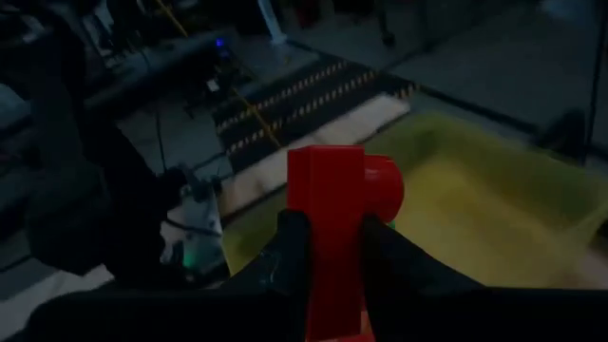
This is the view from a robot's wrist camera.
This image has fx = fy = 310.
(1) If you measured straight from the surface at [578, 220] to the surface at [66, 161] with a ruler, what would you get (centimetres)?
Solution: 44.4 cm
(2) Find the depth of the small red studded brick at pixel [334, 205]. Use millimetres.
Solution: 99 mm
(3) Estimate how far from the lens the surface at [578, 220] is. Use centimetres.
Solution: 23.1 cm
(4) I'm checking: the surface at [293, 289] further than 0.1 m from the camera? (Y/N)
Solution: N
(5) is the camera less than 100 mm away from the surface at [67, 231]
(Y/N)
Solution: N
